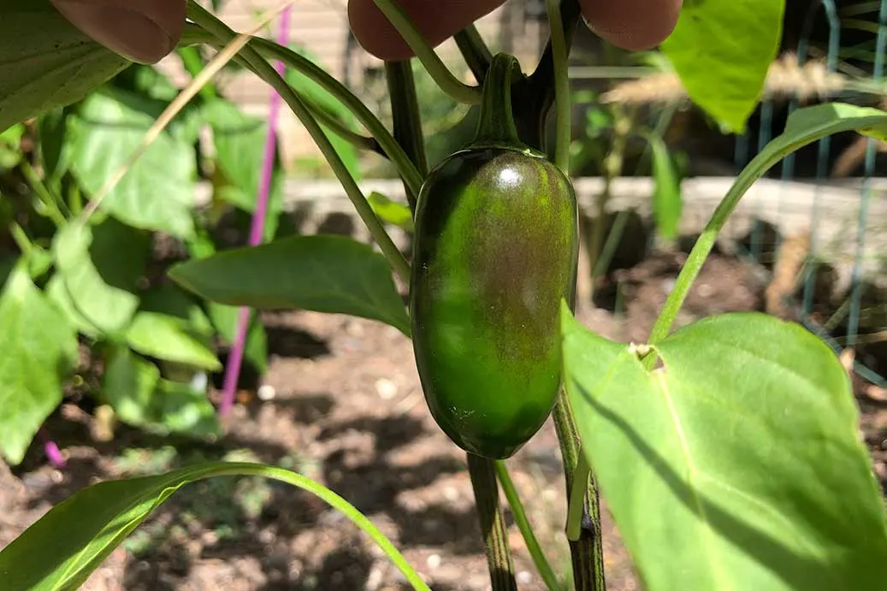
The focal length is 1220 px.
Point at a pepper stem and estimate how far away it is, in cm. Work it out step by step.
Position in the image: (498, 103)
Edges: (494, 144), (503, 53)
Apparent size = √((503 - 494)² + (144 - 53)²) = 91 px
True size ≈ 1.6 cm
Distance = focal length × true size / apparent size = 1220 × 1.6 / 91 = 21.5 cm
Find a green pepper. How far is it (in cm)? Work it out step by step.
Position in the image: (492, 281)
Edges: (484, 455), (502, 54)
Apparent size = √((502 - 484)² + (455 - 54)²) = 401 px
True size ≈ 6.8 cm
Distance = focal length × true size / apparent size = 1220 × 6.8 / 401 = 20.7 cm
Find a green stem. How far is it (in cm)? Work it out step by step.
Position in the image: (328, 86)
Edges: (189, 24), (422, 176)
Apparent size = √((422 - 189)² + (176 - 24)²) = 278 px
True size ≈ 5.2 cm
Distance = focal length × true size / apparent size = 1220 × 5.2 / 278 = 22.8 cm
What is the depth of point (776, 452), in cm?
17.4
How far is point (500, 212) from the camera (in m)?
0.201
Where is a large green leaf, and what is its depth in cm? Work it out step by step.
Position in the image: (301, 278)
Edges: (171, 268), (394, 288)
Apparent size = √((394 - 171)² + (288 - 268)²) = 224 px
True size ≈ 5.1 cm
Distance = focal length × true size / apparent size = 1220 × 5.1 / 224 = 27.8 cm
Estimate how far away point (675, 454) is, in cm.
17.5
